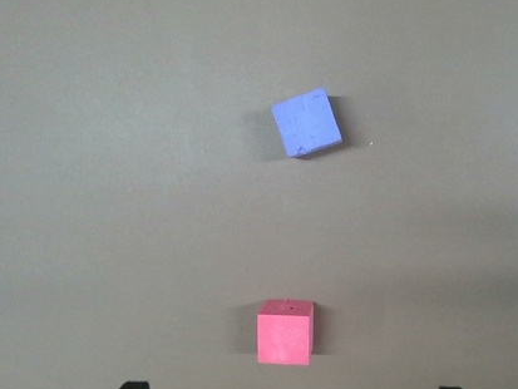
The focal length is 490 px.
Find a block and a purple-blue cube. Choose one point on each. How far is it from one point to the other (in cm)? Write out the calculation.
Block: pixel (284, 319), depth ≈ 55.2 cm
Purple-blue cube: pixel (305, 118), depth ≈ 51.8 cm
Gap in the image plane ≈ 22.1 cm
Depth gap = 55.2 - 51.8 = 3.4 cm
Total distance = sqrt(gap in the image plane^2 + depth gap^2) = sqrt(22.1^2 + 3.4^2) = 22.4 cm
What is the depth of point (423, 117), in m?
0.57
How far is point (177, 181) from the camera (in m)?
0.59
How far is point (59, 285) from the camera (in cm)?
61.9
